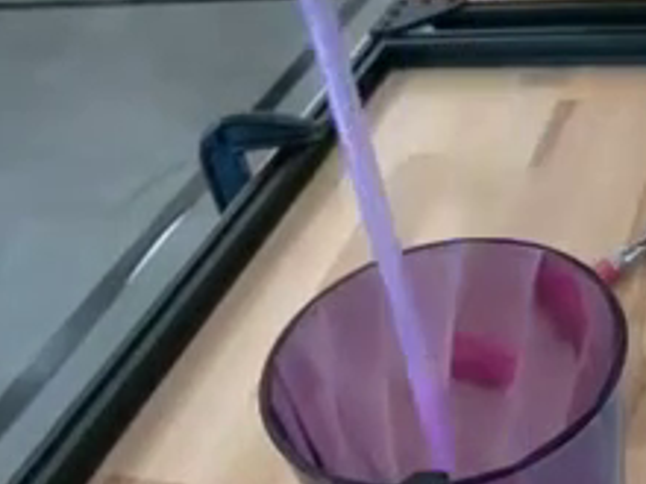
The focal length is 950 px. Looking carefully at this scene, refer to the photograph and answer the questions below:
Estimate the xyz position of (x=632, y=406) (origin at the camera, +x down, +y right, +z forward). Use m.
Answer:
(0.072, 0.136, 0.399)

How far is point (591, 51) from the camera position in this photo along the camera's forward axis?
2.172 ft

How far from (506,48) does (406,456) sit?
47.6cm

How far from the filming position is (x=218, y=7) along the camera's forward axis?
3.48 meters

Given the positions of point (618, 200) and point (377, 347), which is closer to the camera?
point (377, 347)

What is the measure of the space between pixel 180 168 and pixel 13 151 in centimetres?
59.4

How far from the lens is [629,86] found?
0.63m

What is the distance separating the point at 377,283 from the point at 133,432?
0.841 feet

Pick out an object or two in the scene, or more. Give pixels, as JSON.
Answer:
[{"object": "thin pink stick-like utensil", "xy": [371, 195]}]

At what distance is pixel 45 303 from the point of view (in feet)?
7.53

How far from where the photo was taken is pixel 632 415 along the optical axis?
1.300ft

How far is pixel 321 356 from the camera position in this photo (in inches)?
10.06

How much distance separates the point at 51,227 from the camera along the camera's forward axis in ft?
8.39

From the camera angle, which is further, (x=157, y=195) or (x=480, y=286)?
(x=157, y=195)

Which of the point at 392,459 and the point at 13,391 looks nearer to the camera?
the point at 392,459

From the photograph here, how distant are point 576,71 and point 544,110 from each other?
5.3 centimetres

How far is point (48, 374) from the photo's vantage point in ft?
6.82

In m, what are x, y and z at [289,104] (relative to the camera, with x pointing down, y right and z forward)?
(-0.373, -0.073, 2.770)
